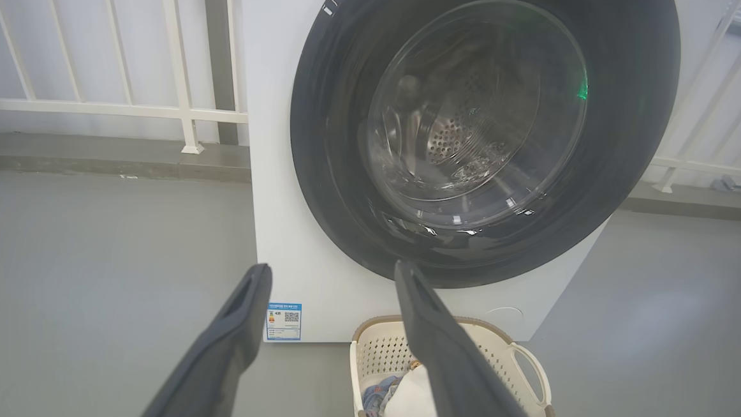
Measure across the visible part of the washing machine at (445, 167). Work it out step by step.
True size: about 52.9 cm
Opposite edges: (252, 167), (646, 167)
Apparent size = 646 - 252 = 394 px
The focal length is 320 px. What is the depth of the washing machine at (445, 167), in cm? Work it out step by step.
Depth = focal length * true size / apparent size = 320 * 52.9 / 394 = 43.0 cm
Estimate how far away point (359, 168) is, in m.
0.435
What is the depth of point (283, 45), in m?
0.364
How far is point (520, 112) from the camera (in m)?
0.456
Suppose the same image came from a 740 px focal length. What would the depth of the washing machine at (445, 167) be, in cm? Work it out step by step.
Depth = focal length * true size / apparent size = 740 * 52.9 / 394 = 99.4 cm
